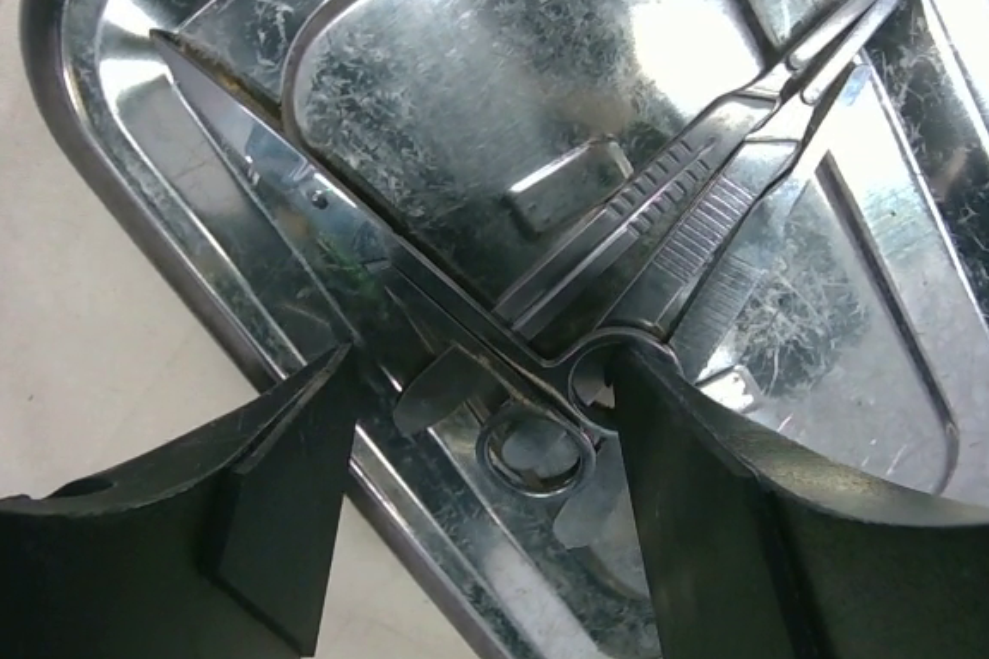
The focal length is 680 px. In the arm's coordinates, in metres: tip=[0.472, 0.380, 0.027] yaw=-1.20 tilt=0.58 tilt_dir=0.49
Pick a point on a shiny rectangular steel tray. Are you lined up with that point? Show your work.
Shiny rectangular steel tray: pixel (879, 338)
Going straight down, the gripper lands at: (485, 358)
Offset right in the image ≈ 0.087 m
Offset up in the image ≈ 0.006 m
Image right, in the arm's axes = (cos(yaw), sin(yaw)) = (cos(-1.20), sin(-1.20)) = (0.362, -0.932)
Image up, in the arm's axes = (-sin(yaw), cos(yaw)) = (0.932, 0.362)
Move = offset right × image right + offset up × image up = 0.087 × (0.362, -0.932) + 0.006 × (0.932, 0.362) = (0.037, -0.079) m
New position = tip + move = (0.472, 0.380) + (0.037, -0.079) = (0.509, 0.301) m
Length of the move = √(0.037² + (-0.079)²) = 0.087 m
Lined up (within 0.02 m)? 0.087 ≥ 0.02, so no
